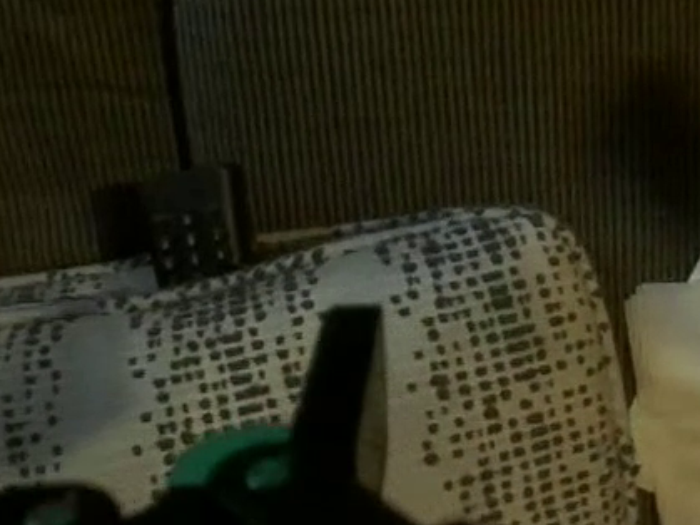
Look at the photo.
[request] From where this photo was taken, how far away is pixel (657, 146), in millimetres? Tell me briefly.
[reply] Measured from the camera, pixel (657, 146) is 641 mm away.
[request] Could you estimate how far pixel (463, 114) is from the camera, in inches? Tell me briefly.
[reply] The estimated depth of pixel (463, 114) from the camera is 25.1 in.
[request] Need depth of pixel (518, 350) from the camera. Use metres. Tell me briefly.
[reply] Pixel (518, 350) sits 0.539 m from the camera.
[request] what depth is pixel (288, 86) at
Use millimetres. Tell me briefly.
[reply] Measured from the camera, pixel (288, 86) is 637 mm away.
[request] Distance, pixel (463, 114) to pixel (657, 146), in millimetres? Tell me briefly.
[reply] The distance of pixel (463, 114) from pixel (657, 146) is about 106 mm.
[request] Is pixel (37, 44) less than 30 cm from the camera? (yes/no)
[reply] No
